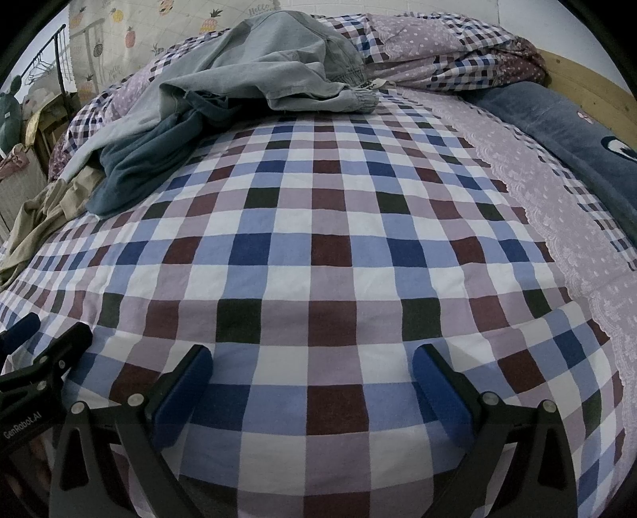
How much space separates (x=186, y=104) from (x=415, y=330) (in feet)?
1.09

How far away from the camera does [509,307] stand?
0.12 meters

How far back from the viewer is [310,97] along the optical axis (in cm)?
26.5

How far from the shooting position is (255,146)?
23.9 centimetres

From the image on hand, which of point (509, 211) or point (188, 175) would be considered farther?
point (188, 175)

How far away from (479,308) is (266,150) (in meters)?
0.24

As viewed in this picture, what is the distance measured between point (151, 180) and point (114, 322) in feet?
0.57

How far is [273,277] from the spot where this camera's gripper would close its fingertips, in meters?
0.04

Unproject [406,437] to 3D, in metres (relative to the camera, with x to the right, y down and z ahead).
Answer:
(0.040, 0.071, 0.084)

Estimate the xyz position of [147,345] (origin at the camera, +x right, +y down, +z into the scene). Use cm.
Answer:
(-9.1, 3.8, 10.8)

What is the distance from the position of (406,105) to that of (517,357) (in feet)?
1.53

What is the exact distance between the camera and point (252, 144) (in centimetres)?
24.5

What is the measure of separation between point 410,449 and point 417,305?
0.248 feet

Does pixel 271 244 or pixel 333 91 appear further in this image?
pixel 333 91

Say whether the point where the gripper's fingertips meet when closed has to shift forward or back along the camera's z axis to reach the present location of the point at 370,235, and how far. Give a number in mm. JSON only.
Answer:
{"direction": "forward", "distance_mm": 26}

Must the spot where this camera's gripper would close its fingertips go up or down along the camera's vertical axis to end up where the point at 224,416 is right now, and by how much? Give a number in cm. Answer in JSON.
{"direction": "down", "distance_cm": 2.7}

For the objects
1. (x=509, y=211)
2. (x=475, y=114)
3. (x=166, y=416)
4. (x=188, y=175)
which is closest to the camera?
(x=166, y=416)

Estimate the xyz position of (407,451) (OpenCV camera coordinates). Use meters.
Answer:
(0.040, 0.076, 0.080)

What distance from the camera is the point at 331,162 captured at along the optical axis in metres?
0.21

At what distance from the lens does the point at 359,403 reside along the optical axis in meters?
0.10

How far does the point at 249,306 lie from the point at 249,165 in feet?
0.49

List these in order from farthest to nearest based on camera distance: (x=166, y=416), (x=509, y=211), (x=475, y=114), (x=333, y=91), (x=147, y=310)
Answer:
(x=475, y=114), (x=333, y=91), (x=509, y=211), (x=147, y=310), (x=166, y=416)

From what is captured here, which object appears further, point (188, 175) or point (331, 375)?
point (188, 175)

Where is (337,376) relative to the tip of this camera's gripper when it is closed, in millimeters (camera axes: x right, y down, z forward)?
(9, 9, -26)

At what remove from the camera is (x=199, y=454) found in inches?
3.13

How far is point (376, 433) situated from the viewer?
87 mm

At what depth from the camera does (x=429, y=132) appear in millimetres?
276
